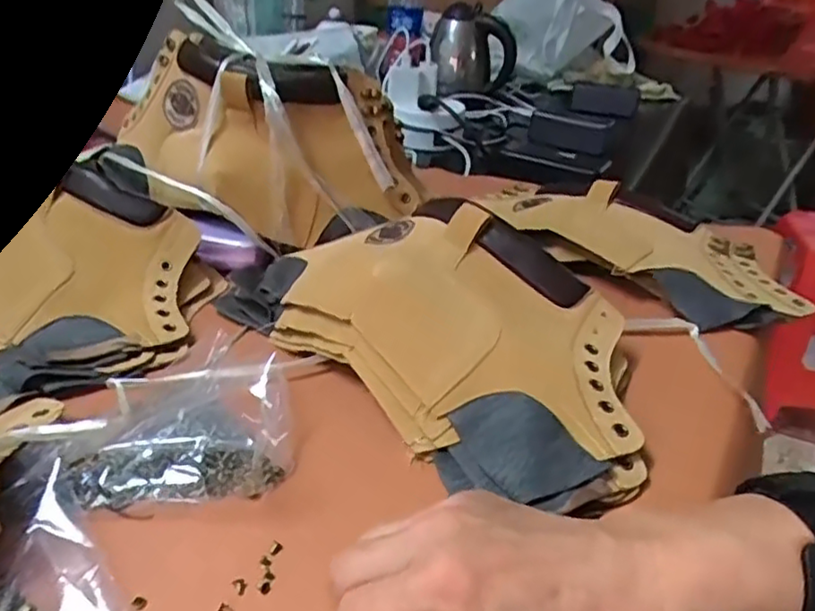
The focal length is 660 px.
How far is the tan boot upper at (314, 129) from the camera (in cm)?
54.0
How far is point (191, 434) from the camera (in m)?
0.375
